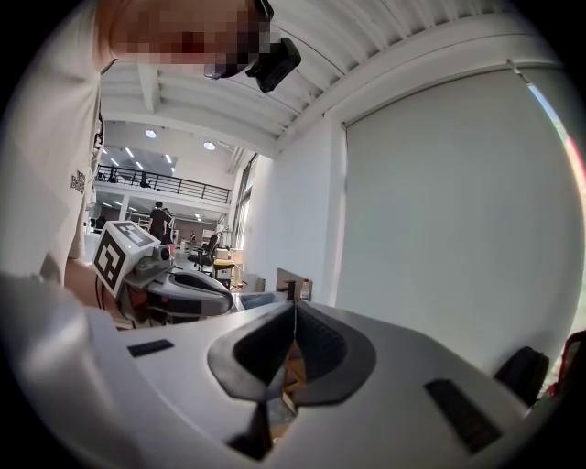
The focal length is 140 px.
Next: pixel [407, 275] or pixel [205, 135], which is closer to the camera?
pixel [407, 275]
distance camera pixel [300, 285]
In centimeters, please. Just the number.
115.8
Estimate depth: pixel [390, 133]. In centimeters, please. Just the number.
86.0
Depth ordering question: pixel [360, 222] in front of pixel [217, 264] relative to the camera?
Yes
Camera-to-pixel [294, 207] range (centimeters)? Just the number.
155.1
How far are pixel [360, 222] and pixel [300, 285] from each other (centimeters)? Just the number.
72.7
